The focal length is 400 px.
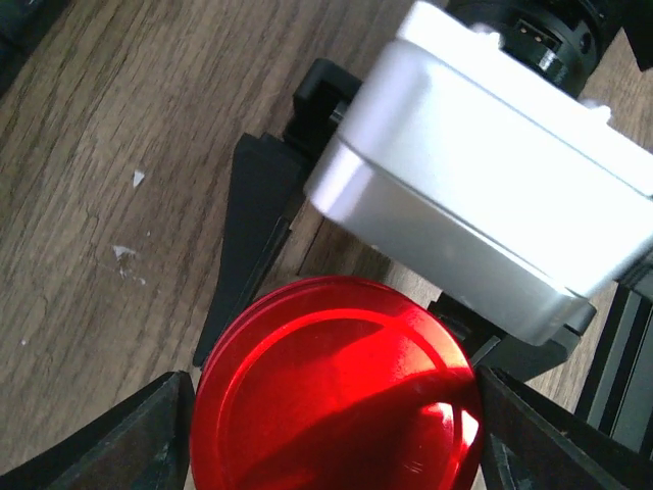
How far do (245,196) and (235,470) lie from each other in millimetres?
67

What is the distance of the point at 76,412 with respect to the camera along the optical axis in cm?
18.8

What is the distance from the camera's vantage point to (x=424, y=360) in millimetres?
84

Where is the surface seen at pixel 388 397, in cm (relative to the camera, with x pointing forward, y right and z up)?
(8.3, 1.2, -3.1)

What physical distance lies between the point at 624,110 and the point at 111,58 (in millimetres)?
293

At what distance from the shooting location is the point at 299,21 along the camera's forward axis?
0.213 meters

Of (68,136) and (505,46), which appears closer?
(505,46)

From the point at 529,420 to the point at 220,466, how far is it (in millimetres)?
58

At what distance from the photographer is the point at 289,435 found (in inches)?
3.25

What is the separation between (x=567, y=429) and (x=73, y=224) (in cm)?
21.1

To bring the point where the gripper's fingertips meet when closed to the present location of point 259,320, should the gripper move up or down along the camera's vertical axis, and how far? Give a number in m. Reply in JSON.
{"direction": "up", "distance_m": 0.020}

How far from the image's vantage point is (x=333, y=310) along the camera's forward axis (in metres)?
0.082

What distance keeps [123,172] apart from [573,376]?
0.270 m

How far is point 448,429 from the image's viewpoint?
0.275 ft

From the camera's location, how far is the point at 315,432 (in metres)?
0.083

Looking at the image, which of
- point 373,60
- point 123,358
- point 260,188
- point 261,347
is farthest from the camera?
point 373,60

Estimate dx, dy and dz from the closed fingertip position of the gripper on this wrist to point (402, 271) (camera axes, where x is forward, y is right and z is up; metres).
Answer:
(0.121, 0.038, 0.023)

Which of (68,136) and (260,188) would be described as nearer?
(260,188)

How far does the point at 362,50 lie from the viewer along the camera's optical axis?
21.8 centimetres

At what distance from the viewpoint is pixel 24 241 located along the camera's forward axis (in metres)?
0.188

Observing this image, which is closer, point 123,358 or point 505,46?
point 505,46

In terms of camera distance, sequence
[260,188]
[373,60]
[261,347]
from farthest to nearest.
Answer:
[373,60], [260,188], [261,347]

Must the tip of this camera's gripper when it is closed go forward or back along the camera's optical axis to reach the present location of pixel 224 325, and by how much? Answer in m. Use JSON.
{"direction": "forward", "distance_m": 0.027}

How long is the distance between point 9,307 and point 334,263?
6.15 inches

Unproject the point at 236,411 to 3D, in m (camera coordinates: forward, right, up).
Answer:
(0.082, -0.019, -0.034)

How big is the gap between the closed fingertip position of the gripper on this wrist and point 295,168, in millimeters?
58

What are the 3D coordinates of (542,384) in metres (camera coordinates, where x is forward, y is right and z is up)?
(0.225, 0.120, -0.077)
